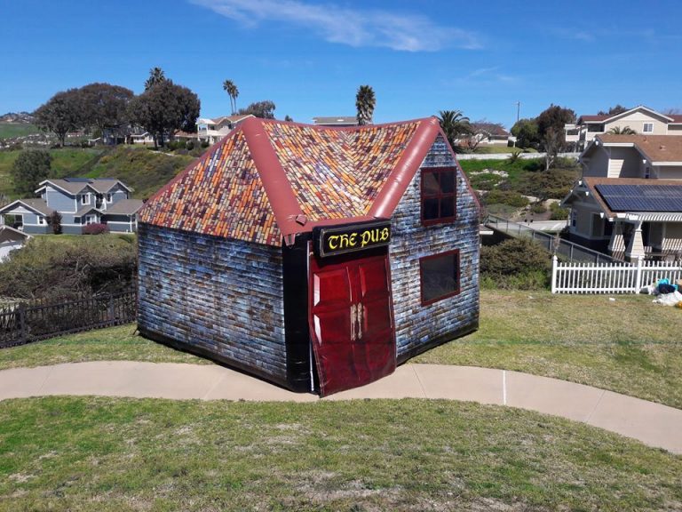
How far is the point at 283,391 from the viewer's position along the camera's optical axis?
412 inches

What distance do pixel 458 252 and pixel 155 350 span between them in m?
7.71

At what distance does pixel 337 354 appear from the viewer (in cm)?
1044

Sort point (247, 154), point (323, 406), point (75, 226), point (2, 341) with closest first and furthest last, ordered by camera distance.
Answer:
1. point (323, 406)
2. point (247, 154)
3. point (2, 341)
4. point (75, 226)

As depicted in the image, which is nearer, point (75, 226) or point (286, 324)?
point (286, 324)

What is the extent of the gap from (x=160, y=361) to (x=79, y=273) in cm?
844

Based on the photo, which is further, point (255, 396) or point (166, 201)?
point (166, 201)

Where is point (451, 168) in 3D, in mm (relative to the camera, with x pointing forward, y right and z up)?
(13117, 2669, 2112)

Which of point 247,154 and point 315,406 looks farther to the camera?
point 247,154

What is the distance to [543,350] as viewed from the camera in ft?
43.0

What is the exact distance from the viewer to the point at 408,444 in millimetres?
7836

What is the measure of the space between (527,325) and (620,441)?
6.59 metres

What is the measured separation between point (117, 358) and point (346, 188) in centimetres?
652

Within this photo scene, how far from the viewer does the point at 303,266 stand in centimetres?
985

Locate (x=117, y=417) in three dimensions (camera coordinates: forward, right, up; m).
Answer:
(9.25, -3.80, -2.74)

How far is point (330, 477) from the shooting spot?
21.6 feet

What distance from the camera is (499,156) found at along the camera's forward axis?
74.4 metres

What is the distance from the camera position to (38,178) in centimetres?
7388

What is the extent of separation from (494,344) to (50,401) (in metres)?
9.84

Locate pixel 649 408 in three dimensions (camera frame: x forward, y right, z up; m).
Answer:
(10.09, 5.73, -2.83)

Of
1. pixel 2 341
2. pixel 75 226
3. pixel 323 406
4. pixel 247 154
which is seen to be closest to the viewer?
pixel 323 406

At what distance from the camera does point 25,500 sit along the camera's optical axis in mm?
6270

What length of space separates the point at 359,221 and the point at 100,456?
5884mm
